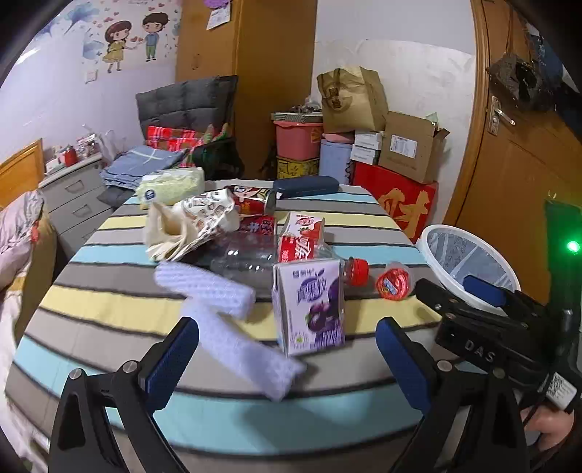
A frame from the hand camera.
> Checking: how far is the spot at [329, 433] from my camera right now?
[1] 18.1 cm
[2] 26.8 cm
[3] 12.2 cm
3
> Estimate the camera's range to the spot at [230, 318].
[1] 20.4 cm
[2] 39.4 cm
1
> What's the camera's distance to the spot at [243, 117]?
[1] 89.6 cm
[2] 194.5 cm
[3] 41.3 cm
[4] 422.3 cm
1
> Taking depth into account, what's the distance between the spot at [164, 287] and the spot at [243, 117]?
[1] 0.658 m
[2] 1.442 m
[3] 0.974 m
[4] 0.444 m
3
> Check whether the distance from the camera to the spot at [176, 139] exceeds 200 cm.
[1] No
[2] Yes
1
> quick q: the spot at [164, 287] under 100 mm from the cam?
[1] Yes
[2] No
2
